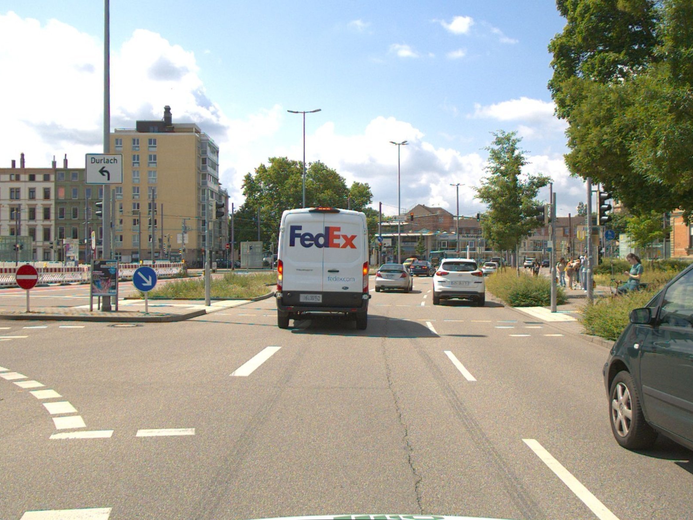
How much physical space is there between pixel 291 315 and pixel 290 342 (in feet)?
7.94

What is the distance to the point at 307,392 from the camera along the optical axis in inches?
320

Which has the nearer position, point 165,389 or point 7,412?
point 7,412

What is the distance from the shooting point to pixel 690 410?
4.88 metres

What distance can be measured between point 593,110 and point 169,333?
19.1 meters

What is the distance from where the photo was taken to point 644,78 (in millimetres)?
11953

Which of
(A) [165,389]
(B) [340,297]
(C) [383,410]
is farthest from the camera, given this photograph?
(B) [340,297]

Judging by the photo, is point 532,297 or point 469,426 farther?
point 532,297

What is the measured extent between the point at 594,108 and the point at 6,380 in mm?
22986

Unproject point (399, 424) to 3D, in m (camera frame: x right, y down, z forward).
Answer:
(0.51, 1.49, 6.66)

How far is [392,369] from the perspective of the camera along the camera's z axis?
991 cm

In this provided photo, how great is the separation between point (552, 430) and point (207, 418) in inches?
129

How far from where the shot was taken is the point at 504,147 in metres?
30.3

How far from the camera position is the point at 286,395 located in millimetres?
7970

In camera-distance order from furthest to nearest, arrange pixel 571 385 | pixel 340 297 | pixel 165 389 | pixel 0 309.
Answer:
pixel 0 309, pixel 340 297, pixel 571 385, pixel 165 389

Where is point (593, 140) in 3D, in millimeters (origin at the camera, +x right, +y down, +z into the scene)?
(9328, -4295, 26306)

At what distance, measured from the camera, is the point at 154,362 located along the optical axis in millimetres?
10326

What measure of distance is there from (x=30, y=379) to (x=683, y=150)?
983 cm

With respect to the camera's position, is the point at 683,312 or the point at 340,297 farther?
the point at 340,297

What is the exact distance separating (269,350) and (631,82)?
777 cm

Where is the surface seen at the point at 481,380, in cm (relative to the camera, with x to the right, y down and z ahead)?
(176, 150, 911)

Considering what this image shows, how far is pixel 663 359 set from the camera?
17.1 ft

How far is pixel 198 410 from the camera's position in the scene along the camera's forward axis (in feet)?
23.1
